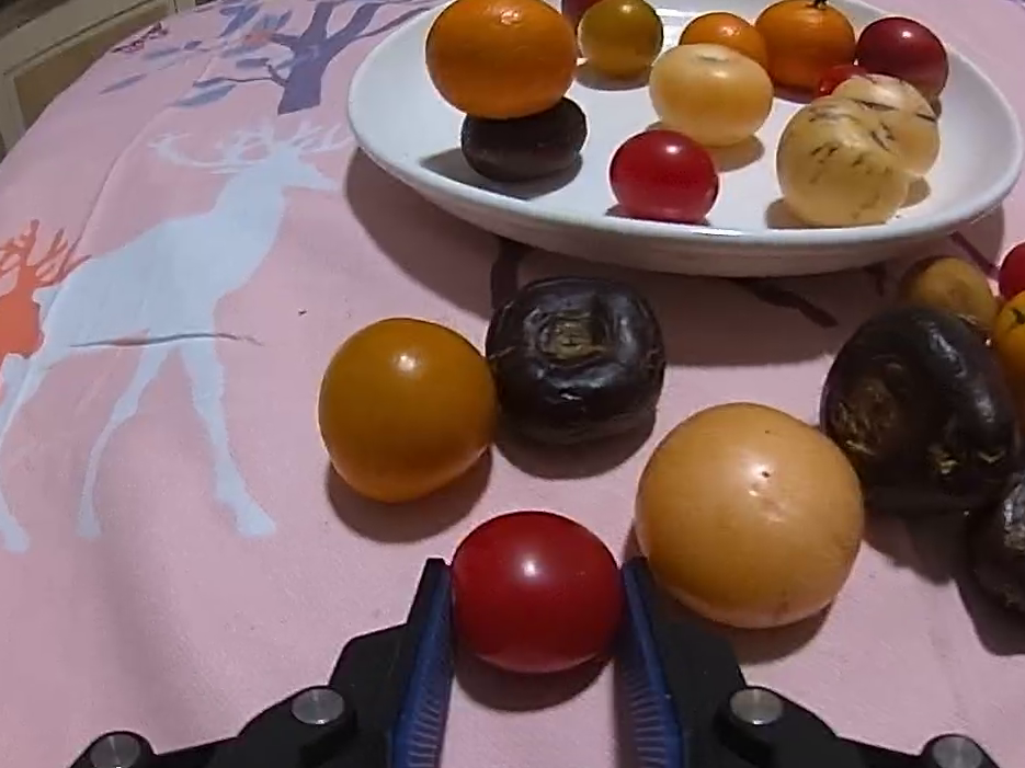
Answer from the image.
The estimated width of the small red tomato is 0.028 metres.
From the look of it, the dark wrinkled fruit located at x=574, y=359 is 0.145 metres from the camera.
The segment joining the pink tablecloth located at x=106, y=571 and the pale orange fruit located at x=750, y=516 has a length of 0.143 metres.
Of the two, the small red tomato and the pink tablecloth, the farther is the pink tablecloth.
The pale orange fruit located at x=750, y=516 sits 0.105 metres from the camera.
